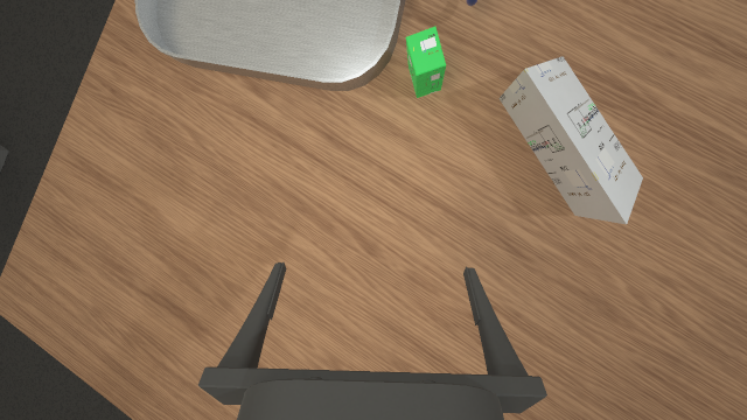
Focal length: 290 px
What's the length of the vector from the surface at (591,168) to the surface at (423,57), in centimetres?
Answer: 17.1
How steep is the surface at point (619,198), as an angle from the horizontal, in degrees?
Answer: 47
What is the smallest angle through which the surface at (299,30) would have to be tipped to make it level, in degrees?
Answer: 0
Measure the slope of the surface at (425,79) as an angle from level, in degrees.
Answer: 90
